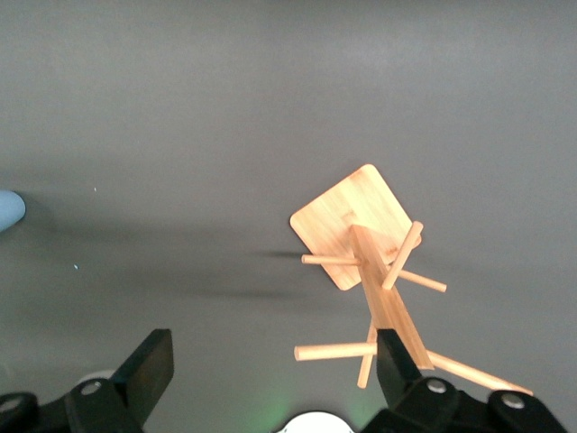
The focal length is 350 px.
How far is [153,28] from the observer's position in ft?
1.661

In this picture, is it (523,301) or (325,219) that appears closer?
(325,219)

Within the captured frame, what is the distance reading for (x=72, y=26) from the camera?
510 millimetres

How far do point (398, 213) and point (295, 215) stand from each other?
0.163 metres

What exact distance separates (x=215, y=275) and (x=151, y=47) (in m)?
0.373

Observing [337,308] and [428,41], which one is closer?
[428,41]

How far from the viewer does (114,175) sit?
22.33 inches

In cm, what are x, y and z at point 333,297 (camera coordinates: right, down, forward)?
(7.3, 13.9, 60.9)

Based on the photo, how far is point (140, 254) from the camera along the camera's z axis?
23.72 inches

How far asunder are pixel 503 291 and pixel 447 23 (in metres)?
0.441

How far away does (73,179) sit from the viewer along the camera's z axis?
572 mm

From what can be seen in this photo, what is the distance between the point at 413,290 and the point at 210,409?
0.456 meters

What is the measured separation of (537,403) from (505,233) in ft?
1.812

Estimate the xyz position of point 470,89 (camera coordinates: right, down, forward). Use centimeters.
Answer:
(26.5, -18.9, 51.2)

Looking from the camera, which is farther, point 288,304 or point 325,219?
point 288,304

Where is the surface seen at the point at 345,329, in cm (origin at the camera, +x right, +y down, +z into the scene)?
(9.8, 20.1, 62.5)

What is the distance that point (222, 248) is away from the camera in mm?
593

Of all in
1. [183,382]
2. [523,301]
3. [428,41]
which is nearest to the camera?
[428,41]

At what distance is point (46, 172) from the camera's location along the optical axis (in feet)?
1.871

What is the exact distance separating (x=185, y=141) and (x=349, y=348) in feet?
1.360

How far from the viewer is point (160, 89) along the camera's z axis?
1.734 feet

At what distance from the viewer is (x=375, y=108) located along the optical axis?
0.524 metres

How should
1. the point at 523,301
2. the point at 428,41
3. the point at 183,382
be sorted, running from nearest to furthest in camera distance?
1. the point at 428,41
2. the point at 523,301
3. the point at 183,382
